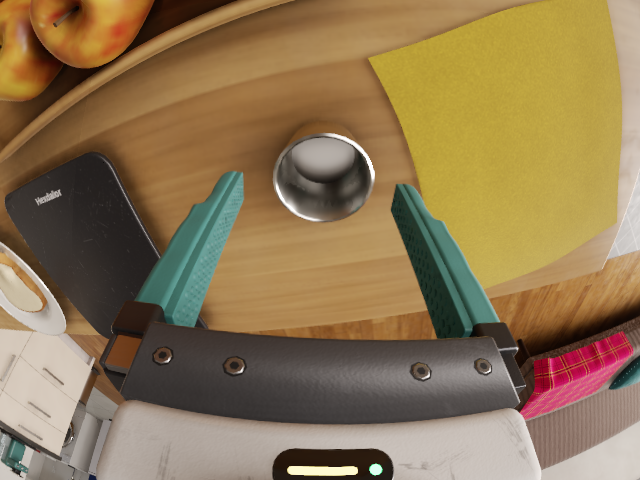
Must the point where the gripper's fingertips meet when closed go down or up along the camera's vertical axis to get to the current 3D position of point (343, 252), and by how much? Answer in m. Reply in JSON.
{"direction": "down", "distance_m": 0.036}

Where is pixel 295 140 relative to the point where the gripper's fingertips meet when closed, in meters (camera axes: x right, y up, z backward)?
(-0.012, 0.025, 0.009)

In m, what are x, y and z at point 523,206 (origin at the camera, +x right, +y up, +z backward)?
(0.170, 0.028, -0.224)

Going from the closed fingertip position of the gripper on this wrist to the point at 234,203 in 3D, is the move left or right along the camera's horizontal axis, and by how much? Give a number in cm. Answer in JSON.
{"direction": "left", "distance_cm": 4.0}

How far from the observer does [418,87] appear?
172 mm

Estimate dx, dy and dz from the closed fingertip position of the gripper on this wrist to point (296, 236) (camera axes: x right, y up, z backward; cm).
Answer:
(-1.8, -2.4, -7.9)

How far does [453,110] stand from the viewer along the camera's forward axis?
180 millimetres

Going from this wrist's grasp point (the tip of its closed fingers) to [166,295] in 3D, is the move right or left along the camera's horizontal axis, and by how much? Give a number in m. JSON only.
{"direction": "left", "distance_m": 0.043}

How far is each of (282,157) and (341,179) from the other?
2.28 inches

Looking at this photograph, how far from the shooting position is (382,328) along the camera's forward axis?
1553 mm

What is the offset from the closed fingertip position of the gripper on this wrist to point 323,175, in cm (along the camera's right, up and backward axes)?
(0.3, 1.7, -4.3)

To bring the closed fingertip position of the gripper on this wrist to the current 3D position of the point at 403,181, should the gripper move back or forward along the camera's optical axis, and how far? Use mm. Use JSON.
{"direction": "forward", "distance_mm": 49}

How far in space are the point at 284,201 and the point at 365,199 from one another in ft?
0.15

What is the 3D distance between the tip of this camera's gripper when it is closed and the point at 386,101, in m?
0.07

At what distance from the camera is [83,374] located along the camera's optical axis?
1.75m

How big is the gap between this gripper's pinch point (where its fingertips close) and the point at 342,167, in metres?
0.05

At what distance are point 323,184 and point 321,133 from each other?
0.196 ft

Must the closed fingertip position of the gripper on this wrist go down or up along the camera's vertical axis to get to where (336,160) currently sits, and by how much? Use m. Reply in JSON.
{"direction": "up", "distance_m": 0.026}

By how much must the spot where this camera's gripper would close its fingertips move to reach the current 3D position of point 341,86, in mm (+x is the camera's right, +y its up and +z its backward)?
(14, 67, -9)

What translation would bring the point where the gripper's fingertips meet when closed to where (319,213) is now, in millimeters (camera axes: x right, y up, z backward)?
(0, -10, -24)
